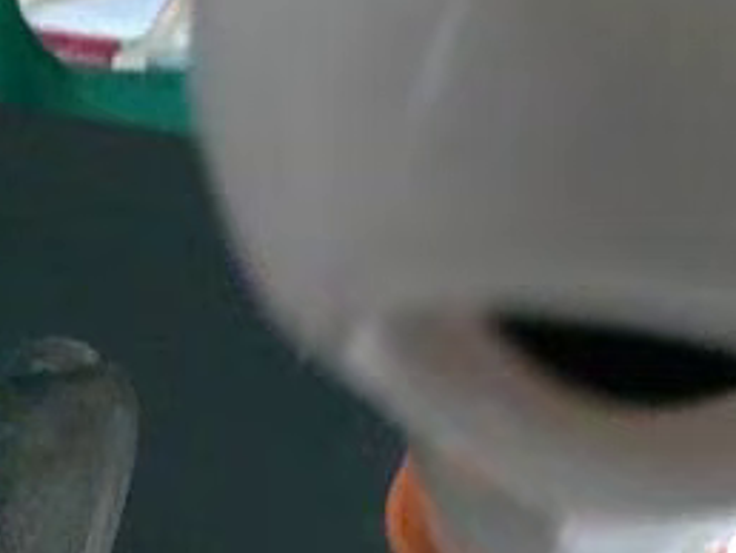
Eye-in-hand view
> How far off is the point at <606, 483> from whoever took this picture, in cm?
6.4 cm
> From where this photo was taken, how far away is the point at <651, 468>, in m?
0.063 m
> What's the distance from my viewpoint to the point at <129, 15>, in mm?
865 mm
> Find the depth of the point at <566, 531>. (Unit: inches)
3.1 in
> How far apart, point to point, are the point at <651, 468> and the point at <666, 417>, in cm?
0.3 cm
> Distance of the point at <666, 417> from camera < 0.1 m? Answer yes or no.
yes
